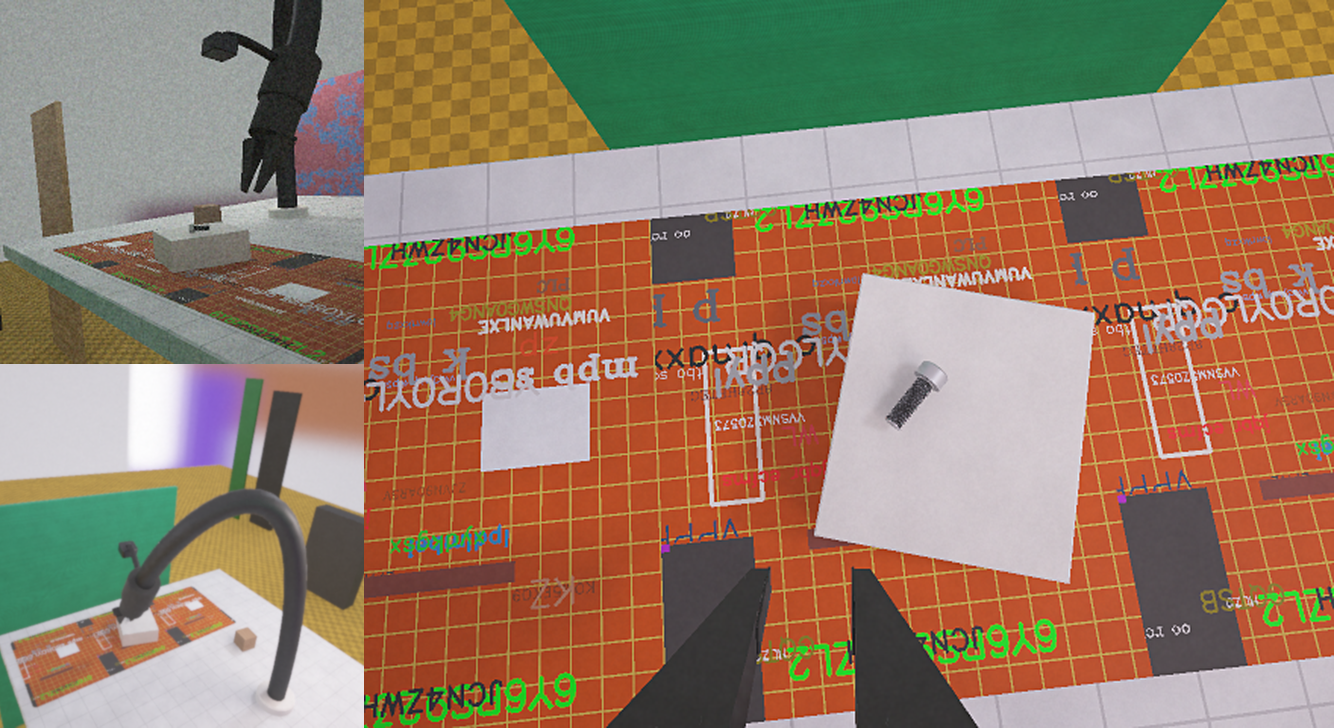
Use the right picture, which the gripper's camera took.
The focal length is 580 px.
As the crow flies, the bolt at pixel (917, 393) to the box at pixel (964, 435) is 2.7 cm.
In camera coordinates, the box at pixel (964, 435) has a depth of 23.2 cm.
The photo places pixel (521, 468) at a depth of 27.1 cm.
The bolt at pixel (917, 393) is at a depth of 22.6 cm.
